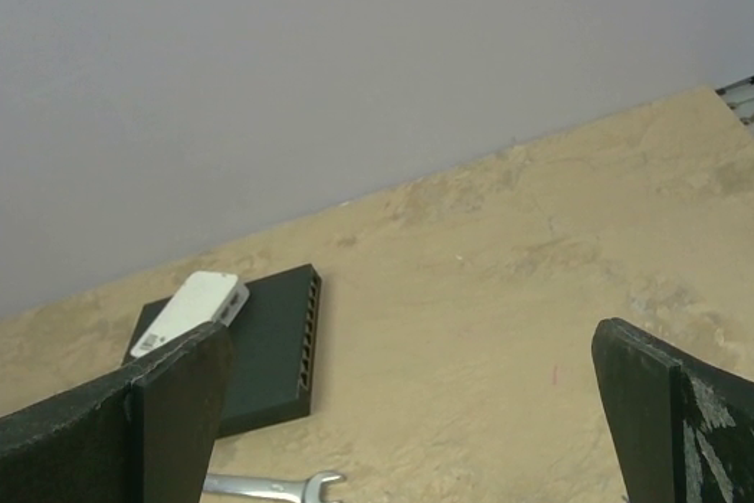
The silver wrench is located 14.3 inches from the end effector's fingertips.
